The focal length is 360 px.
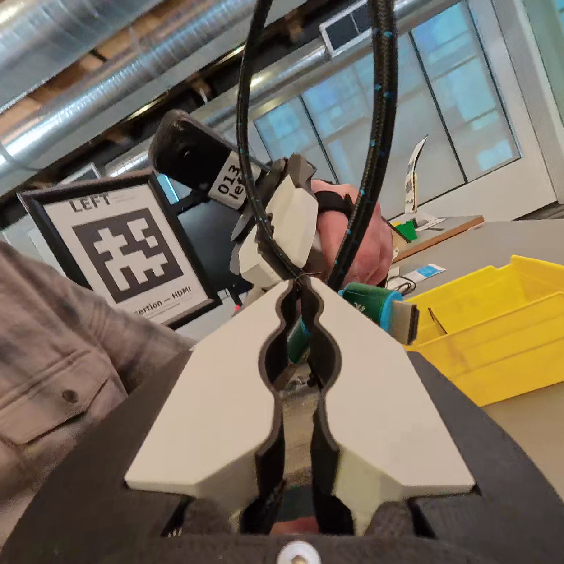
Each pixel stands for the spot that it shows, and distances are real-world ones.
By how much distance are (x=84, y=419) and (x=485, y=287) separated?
0.551 m

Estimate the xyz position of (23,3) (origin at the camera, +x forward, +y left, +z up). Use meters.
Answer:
(2.403, 1.509, 1.607)

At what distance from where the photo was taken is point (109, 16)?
8.419ft

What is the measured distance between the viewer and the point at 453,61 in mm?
4690

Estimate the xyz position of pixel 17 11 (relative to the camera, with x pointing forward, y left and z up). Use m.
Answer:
(2.412, 1.552, 1.570)

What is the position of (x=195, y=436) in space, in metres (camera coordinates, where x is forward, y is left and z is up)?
(0.070, 0.017, -0.031)

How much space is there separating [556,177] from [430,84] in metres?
1.952

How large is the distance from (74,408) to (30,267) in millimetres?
164

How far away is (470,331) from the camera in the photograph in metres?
0.365

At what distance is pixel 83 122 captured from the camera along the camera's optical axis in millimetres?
3386

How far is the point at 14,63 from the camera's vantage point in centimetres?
256.9

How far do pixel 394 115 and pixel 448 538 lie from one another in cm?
9.8

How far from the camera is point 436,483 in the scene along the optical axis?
0.060 meters

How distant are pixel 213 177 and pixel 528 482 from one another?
27.5cm

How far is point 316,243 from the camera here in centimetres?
22.1

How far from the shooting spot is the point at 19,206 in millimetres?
4942

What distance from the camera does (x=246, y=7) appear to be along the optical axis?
9.778ft
